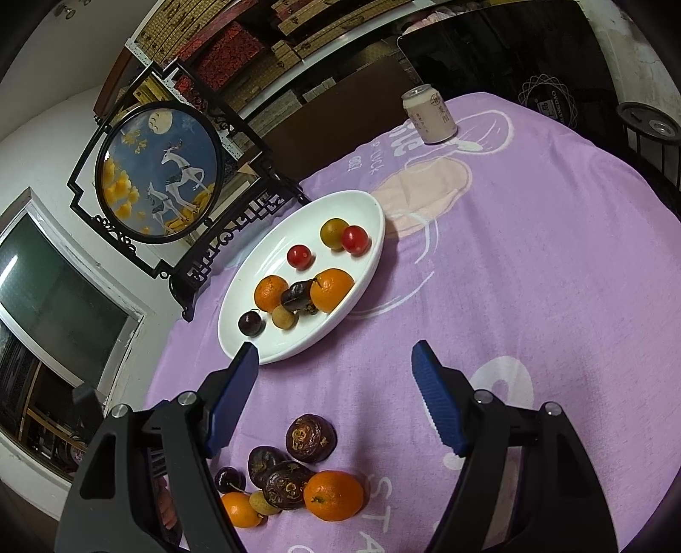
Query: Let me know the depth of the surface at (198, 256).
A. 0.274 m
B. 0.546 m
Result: B. 0.546 m
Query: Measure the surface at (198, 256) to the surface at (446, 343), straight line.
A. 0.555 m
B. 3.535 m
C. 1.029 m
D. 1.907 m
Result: A. 0.555 m
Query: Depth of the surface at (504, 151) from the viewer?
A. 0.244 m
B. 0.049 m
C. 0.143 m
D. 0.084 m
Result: A. 0.244 m
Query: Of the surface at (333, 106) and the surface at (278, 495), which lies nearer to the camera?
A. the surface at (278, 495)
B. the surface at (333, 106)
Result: A. the surface at (278, 495)
